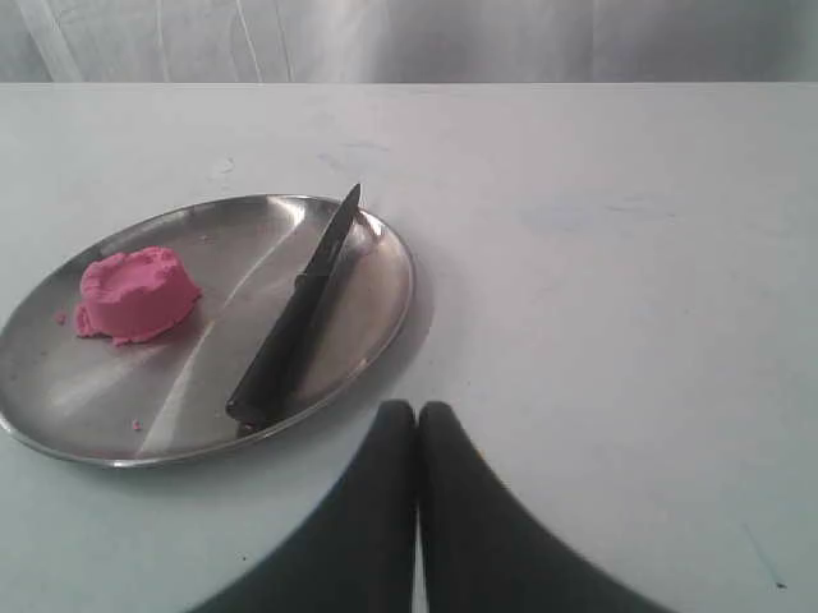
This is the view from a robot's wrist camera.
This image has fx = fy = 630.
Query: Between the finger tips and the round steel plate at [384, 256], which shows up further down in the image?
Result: The finger tips are further down in the image.
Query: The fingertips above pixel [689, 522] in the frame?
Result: Yes.
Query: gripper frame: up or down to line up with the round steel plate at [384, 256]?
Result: You'd move down.
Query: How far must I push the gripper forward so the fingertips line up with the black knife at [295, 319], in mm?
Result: Still 257 millimetres.
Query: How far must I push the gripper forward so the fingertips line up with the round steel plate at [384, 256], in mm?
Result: Still 339 millimetres.
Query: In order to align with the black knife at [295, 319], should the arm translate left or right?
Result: Left, no doubt.
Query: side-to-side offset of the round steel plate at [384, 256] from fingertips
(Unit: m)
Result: Best guess: 0.012 metres to the left.
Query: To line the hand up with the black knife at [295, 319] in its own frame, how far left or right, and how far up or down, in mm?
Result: Go 65 millimetres to the left and 90 millimetres down.
